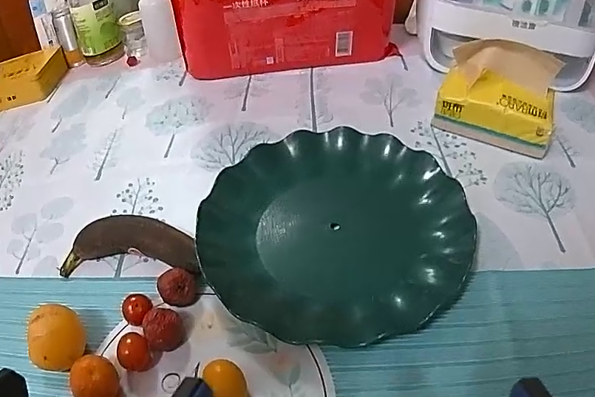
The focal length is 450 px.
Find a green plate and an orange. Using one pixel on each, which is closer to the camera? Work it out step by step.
Green plate: pixel (341, 237), depth: about 39.4 cm
Orange: pixel (221, 374), depth: about 29.2 cm
Comparison: 29.2 < 39.4
Closer to the camera: orange
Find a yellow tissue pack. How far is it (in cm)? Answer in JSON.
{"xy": [497, 97], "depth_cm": 45.9}
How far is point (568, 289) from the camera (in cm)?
38.0
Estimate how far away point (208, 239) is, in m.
0.37
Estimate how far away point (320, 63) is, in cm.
57.6
